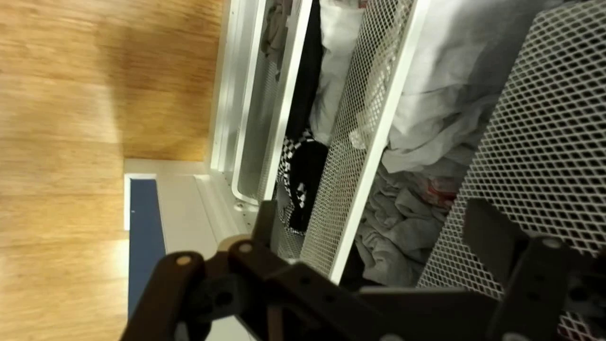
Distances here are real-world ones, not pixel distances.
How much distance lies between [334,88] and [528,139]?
274 mm

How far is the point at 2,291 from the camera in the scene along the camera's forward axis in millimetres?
864

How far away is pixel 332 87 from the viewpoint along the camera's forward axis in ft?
1.509

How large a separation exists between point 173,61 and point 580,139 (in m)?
0.785

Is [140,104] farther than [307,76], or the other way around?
[140,104]

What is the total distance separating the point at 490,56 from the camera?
0.981ft

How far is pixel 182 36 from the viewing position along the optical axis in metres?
0.772

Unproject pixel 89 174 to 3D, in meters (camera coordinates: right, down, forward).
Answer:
(-0.511, 0.004, 0.823)

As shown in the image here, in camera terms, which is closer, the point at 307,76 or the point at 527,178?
the point at 527,178

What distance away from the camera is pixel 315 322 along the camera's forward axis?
8.0cm

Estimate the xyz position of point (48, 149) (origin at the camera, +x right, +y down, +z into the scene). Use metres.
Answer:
(-0.564, -0.050, 0.763)

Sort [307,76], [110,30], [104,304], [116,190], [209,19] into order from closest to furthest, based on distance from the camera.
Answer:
[307,76] → [110,30] → [209,19] → [116,190] → [104,304]

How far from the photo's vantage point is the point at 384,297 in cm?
9.3

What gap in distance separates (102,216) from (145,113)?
0.296 meters

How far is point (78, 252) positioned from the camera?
0.898 m

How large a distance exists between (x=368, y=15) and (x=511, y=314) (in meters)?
0.356

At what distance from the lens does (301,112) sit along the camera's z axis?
500mm

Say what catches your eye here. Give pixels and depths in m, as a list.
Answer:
- grey clothes [397,218]: 0.416 m
